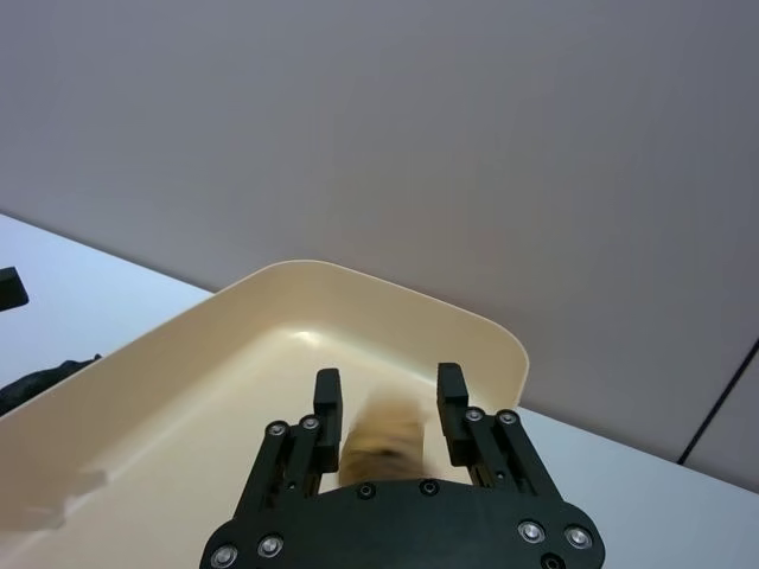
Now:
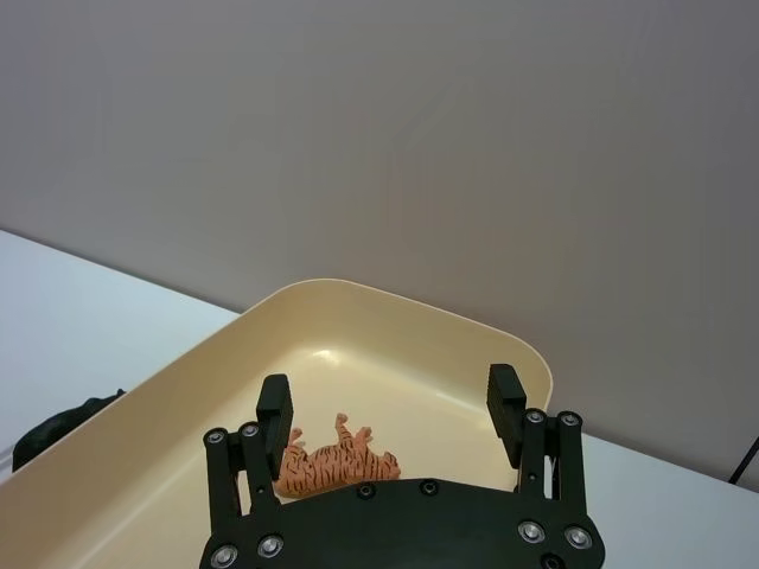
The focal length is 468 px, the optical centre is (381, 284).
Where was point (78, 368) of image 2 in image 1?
[42, 338]
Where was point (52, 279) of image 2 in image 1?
[12, 248]
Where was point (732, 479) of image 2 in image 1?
[681, 459]
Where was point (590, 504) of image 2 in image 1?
[558, 482]
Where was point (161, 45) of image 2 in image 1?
[160, 13]
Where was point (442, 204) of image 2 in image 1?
[434, 191]
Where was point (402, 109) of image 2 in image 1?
[403, 96]
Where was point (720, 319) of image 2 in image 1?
[682, 310]
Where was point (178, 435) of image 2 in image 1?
[155, 405]
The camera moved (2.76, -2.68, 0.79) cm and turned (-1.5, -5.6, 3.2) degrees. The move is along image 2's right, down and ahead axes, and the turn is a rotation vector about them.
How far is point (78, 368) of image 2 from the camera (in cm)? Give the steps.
Match in image 1: (42, 338)
Lens distortion: small
Corrected for the turn = (42, 338) rotated by (1.5, 5.6, -3.2) degrees = (111, 339)
Parallax in x = 111 - 78 = 33 px
Pixels from centre = 111 - 381 = -270 px
Depth = (focal length × move right - pixels from centre × move ahead) / parallax = (468 × 2.76 - (-270) × 0.79) / 33 = (1291.68 - (-213.3)) / 33 = 1504.98 / 33 = 45.6 cm
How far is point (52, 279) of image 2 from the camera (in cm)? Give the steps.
Match in image 1: (12, 248)
Lens distortion: small
Corrected for the turn = (12, 248) rotated by (1.5, 5.6, -3.2) degrees = (79, 257)
Parallax in x = 79 - 52 = 27 px
Pixels from centre = 79 - 381 = -302 px
Depth = (focal length × move right - pixels from centre × move ahead) / parallax = (468 × 2.76 - (-302) × 0.79) / 27 = (1291.68 - (-238.58)) / 27 = 1530.26 / 27 = 56.7 cm
